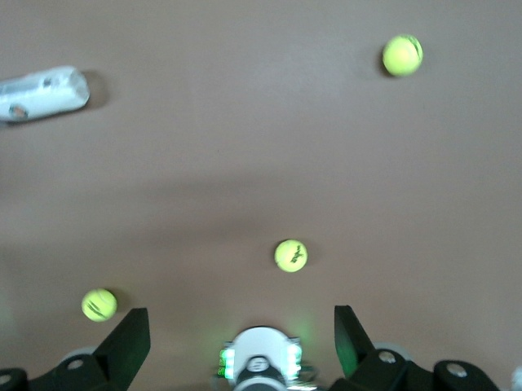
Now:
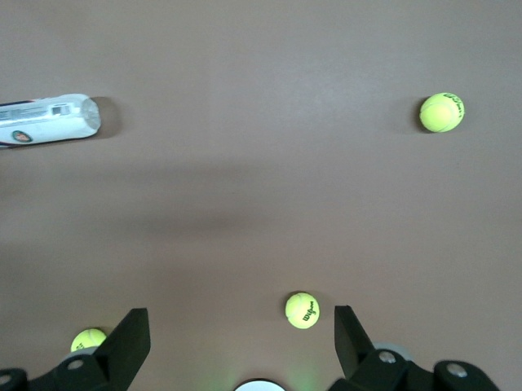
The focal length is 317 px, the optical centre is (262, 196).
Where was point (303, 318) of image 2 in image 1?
[291, 261]
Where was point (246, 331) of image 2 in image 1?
[242, 281]
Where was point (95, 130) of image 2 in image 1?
[84, 101]
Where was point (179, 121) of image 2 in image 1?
[162, 87]
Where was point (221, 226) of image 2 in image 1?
[209, 182]
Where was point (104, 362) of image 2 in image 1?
on the gripper
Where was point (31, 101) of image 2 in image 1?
[24, 75]
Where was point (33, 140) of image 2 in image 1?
[28, 114]
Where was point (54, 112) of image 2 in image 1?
[45, 85]
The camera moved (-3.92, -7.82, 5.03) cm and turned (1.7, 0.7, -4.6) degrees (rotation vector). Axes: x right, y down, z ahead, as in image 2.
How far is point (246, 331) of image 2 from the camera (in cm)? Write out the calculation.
Match in image 1: (242, 281)
Lens distortion: small
Corrected for the turn = (242, 281) rotated by (-1.7, -0.7, 4.6) degrees = (231, 289)
Parallax in y = 289 - 331 = -42 px
Pixels from centre = 289 - 196 = 93 px
Depth = (focal length * move down - pixels from centre * move ahead) / parallax = (317 * (-7.82) - 93 * 5.03) / (-42) = (-2478.94 - 467.79) / (-42) = -2946.73 / (-42) = 70.2 cm
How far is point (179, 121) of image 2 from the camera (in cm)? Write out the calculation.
Match in image 1: (162, 87)
Lens distortion: small
Corrected for the turn = (162, 87) rotated by (-1.7, -0.7, 4.6) degrees = (167, 89)
Parallax in y = 89 - 121 = -32 px
Pixels from centre = 89 - 196 = -107 px
Depth = (focal length * move down - pixels from centre * move ahead) / parallax = (317 * (-7.82) - (-107) * 5.03) / (-32) = (-2478.94 - (-538.21)) / (-32) = -1940.73 / (-32) = 60.6 cm
